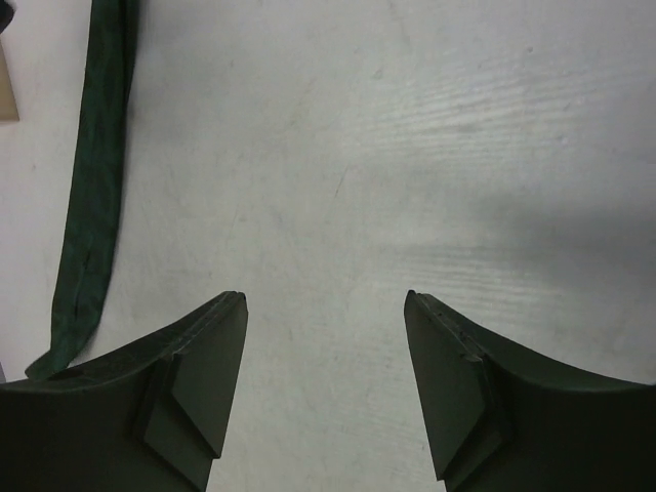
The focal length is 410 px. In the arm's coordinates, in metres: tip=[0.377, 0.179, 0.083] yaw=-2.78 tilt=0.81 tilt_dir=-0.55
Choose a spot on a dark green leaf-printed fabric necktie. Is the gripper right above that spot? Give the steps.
Dark green leaf-printed fabric necktie: pixel (96, 187)
Spot straight below the gripper: (400, 247)
Gap right in the image ≈ -0.278 m
Gap up in the image ≈ 0.014 m
Image right, in the arm's axes = (cos(yaw), sin(yaw)) = (cos(-2.78), sin(-2.78)) = (-0.935, -0.354)
Image up, in the arm's axes = (-sin(yaw), cos(yaw)) = (0.354, -0.935)
Move = gap right × image right + gap up × image up = -0.278 × (-0.935, -0.354) + 0.014 × (0.354, -0.935) = (0.265, 0.085) m
Target = tip + move = (0.377, 0.179) + (0.265, 0.085) = (0.642, 0.264) m
Distance to move = √(0.265² + 0.085²) = 0.278 m
Lined up (within 0.02 m)? 0.278 ≥ 0.02, so no
